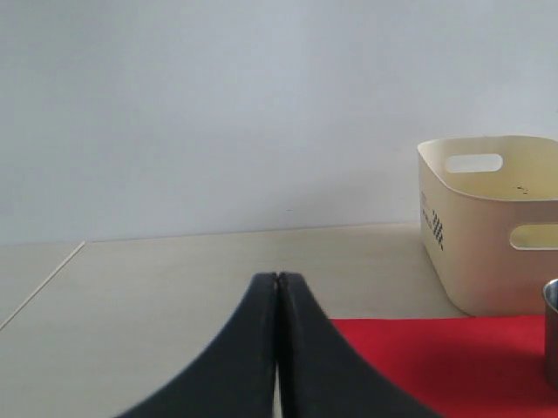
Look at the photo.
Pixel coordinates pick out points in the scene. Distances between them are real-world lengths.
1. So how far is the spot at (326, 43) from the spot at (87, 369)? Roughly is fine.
493 millimetres.
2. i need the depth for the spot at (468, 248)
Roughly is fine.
432 millimetres.
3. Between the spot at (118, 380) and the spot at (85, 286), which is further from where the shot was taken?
The spot at (85, 286).
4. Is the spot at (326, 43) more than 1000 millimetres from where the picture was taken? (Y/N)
N.
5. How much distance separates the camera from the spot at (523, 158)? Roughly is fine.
591 millimetres.
